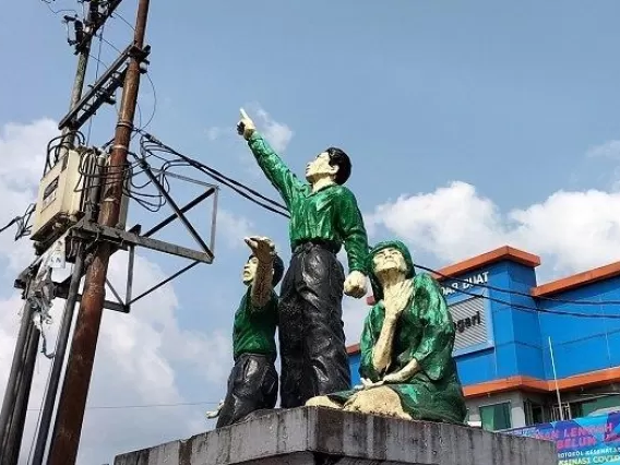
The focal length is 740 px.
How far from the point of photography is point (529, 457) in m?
3.57

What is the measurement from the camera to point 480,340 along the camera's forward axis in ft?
51.8

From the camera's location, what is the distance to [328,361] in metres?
4.08

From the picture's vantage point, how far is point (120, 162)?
29.4 ft

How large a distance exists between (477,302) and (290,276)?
12.2 meters

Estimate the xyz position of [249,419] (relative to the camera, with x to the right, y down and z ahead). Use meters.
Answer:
(-0.27, 0.85, 3.37)

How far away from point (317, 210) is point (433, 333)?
1.24m

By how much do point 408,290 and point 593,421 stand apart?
29.5ft

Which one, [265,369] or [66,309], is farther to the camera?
[66,309]

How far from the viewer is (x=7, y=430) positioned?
9122 millimetres

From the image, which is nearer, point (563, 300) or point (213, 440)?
point (213, 440)

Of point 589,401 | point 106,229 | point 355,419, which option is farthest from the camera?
point 589,401

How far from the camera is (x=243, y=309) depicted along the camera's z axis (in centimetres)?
489

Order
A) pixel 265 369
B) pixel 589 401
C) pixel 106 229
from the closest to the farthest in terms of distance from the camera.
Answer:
pixel 265 369, pixel 106 229, pixel 589 401

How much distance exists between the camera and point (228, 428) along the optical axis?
133 inches

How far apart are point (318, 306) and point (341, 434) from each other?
1317mm

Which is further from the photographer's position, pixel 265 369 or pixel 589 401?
pixel 589 401

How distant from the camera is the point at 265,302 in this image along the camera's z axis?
15.7ft

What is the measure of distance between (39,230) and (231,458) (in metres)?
7.10

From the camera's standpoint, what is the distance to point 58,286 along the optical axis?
31.7ft

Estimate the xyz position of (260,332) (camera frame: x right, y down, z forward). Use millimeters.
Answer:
(-318, 641, 4788)

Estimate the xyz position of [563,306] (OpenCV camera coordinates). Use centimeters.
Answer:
(532, 154, 1547)

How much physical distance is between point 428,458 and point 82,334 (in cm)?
563
